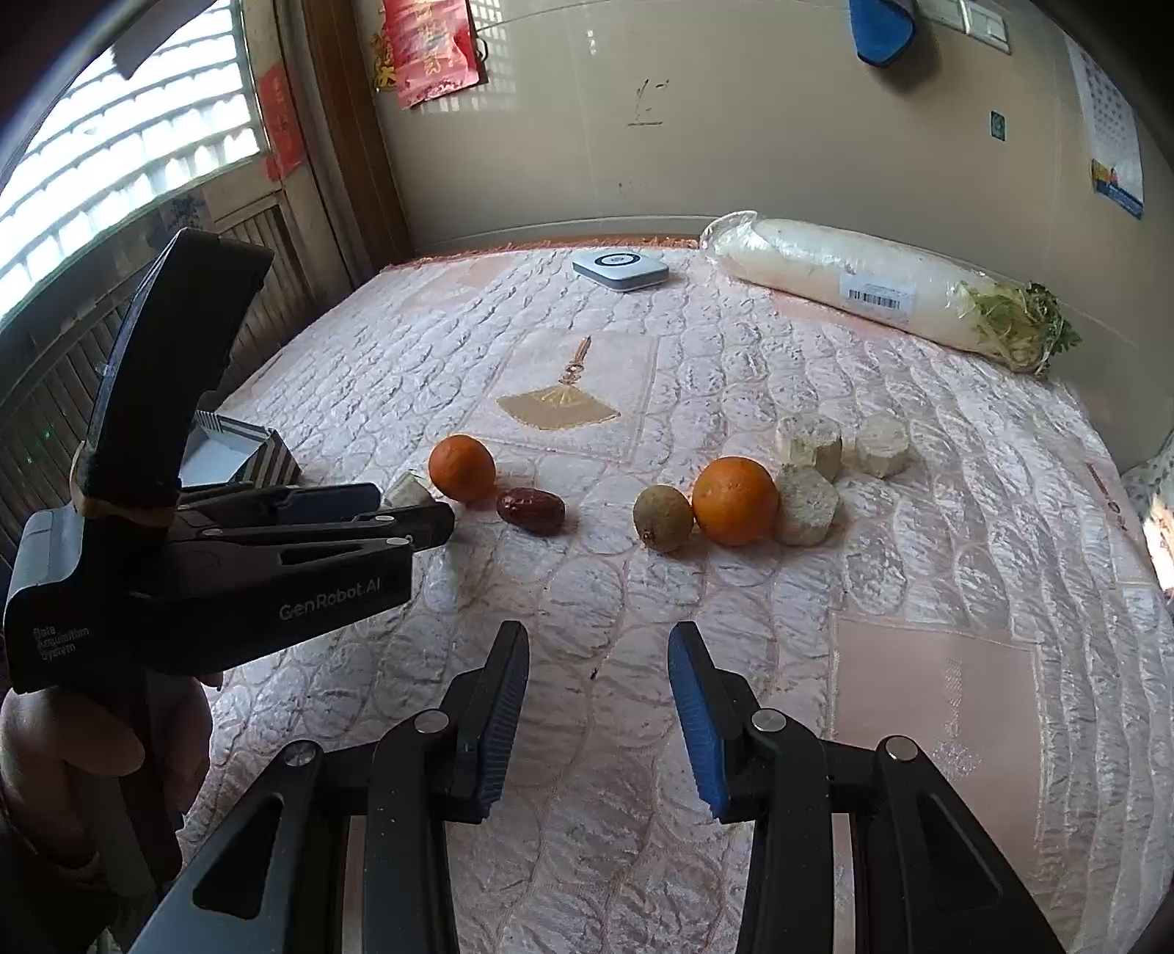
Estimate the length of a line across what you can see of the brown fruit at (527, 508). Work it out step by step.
True size ≈ 2.9 cm
Edge pixels: (498, 500), (563, 519)
Size in pixels = √((563 − 498)² + (519 − 500)²) = 68 px
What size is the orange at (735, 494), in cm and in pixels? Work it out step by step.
True size ≈ 3.3 cm
Edge pixels: (735, 456), (735, 545)
Size in pixels = 545 − 456 = 89 px
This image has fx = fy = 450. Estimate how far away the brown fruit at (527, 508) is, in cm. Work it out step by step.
Depth = focal length × true size / size in pixels = 450 × 2.9 / 68 = 19.2 cm
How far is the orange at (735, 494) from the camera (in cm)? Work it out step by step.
Depth = focal length × true size / size in pixels = 450 × 3.3 / 89 = 16.7 cm
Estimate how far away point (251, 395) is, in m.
0.368
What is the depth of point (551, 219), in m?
0.629
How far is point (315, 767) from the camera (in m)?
0.060
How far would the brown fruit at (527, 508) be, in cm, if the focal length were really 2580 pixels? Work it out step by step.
Depth = focal length × true size / size in pixels = 2580 × 2.9 / 68 = 110.0 cm
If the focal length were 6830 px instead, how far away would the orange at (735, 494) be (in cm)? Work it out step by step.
Depth = focal length × true size / size in pixels = 6830 × 3.3 / 89 = 253.2 cm
